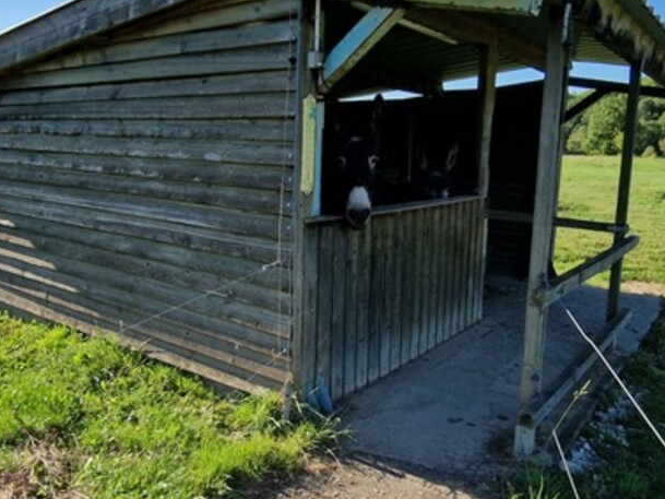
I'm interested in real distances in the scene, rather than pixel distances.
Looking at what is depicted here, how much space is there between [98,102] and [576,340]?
463 centimetres

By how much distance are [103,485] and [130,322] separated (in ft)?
6.53

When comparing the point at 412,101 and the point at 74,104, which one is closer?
the point at 74,104

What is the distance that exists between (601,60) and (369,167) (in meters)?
3.24

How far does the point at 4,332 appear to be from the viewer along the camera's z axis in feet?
18.6

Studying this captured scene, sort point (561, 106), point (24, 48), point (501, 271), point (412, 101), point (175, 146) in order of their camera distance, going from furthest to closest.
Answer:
point (501, 271) > point (412, 101) > point (24, 48) > point (175, 146) > point (561, 106)

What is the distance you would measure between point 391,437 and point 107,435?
1.72 metres

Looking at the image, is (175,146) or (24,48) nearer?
(175,146)

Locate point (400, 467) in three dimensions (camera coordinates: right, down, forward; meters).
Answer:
(0.40, 1.25, 3.62)

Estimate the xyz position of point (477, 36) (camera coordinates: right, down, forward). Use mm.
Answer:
(1185, -1745, 4897)

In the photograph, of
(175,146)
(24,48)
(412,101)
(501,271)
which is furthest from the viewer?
(501,271)

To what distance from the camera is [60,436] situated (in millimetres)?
3800

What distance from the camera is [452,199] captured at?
5.31 meters

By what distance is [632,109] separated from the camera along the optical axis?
536 centimetres

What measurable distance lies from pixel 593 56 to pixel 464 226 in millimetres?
2075

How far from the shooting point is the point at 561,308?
6362 mm

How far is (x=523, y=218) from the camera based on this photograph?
491 centimetres

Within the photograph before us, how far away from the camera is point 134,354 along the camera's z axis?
16.2 feet

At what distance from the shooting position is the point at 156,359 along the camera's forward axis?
485 centimetres

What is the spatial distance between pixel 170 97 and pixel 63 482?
2599mm

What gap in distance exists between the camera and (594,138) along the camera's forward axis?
51594mm

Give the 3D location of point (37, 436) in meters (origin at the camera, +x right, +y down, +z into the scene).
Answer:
(-1.76, 1.10, 3.80)

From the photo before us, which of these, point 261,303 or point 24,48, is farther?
point 24,48
